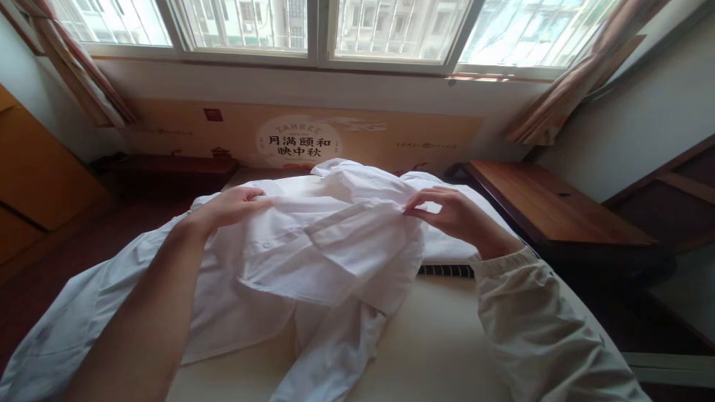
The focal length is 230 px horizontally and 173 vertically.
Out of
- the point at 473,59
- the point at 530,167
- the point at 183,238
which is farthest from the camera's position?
the point at 530,167

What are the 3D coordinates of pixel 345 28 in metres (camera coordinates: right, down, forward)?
(-0.070, -1.335, 1.204)

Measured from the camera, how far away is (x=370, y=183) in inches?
18.75

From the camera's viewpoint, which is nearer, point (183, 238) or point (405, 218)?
point (183, 238)

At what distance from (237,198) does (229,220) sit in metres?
0.051

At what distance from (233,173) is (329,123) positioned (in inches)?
31.56

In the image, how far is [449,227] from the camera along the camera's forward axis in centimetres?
36.9

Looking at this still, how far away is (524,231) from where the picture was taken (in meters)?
1.005

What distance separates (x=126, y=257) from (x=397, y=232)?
495 mm

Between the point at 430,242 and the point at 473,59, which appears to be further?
the point at 473,59

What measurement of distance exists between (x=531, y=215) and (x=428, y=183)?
0.681 meters

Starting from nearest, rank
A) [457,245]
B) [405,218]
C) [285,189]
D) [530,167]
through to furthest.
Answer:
[405,218] → [457,245] → [285,189] → [530,167]

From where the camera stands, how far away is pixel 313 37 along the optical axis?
94.4 cm

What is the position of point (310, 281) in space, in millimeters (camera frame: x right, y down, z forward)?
(-69, 150, 339)

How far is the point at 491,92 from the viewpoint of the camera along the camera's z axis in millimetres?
1244

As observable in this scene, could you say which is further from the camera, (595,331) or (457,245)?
(457,245)

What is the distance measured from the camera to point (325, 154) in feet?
4.710

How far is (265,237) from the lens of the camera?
0.365m

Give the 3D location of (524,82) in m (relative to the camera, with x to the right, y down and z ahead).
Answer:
(0.864, -0.829, 1.234)

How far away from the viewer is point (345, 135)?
1.355 metres

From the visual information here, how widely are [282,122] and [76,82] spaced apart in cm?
96.2

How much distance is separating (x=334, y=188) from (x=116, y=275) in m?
0.482

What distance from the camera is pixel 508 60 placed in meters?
1.151
